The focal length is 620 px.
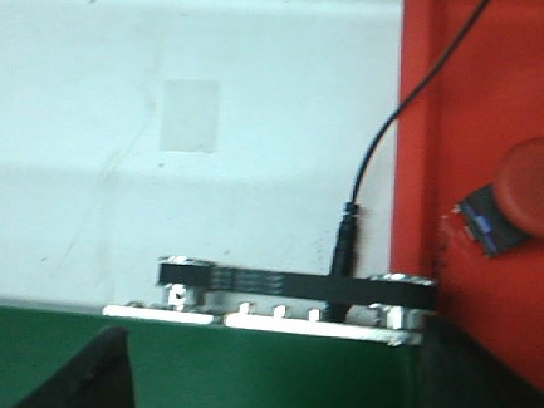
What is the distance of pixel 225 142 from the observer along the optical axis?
0.325 metres

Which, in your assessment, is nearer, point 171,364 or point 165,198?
point 171,364

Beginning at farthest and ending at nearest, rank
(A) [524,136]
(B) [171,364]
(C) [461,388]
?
(A) [524,136] > (B) [171,364] > (C) [461,388]

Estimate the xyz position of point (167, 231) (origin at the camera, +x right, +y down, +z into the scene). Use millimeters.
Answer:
(-54, 14, 318)

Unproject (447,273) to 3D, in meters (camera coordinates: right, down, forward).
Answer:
(0.085, 0.033, 0.299)

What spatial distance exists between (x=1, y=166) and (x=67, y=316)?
0.130m

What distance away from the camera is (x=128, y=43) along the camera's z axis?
341 mm

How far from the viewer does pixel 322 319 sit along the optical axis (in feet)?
0.783

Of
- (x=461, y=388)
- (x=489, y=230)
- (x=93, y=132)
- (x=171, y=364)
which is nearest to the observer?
(x=461, y=388)

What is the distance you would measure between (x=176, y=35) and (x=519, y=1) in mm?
181

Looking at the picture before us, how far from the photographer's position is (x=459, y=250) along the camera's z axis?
0.300 m

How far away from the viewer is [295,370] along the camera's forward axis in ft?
0.755

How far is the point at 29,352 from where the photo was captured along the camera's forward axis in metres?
0.241

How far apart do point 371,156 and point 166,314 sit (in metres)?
0.121

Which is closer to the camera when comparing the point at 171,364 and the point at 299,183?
the point at 171,364

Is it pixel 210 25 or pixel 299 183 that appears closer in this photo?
pixel 299 183

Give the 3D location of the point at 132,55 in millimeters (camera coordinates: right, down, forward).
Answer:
(-77, -81, 340)

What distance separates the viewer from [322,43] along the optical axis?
33.1cm

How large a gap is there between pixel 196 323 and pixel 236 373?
2.5 centimetres

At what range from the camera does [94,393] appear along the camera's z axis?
0.091 metres

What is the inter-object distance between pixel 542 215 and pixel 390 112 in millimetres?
113

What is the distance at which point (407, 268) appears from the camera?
27.0 cm

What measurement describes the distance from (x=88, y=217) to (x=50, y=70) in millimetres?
87
